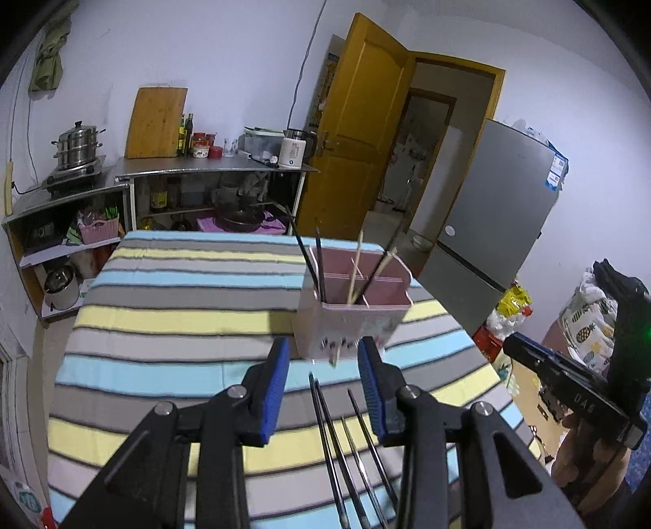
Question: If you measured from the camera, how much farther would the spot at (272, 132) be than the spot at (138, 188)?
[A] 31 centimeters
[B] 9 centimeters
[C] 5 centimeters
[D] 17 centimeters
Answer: A

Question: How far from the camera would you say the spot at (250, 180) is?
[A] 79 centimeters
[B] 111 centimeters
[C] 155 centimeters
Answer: C

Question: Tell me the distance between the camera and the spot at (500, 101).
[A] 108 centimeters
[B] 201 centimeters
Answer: A

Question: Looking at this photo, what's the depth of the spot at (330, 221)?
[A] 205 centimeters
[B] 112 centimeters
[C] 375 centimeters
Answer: A

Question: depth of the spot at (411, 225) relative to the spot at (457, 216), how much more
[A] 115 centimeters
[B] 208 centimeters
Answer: B

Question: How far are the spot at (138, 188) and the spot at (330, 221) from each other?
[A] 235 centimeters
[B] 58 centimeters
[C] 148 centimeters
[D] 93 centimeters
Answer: C

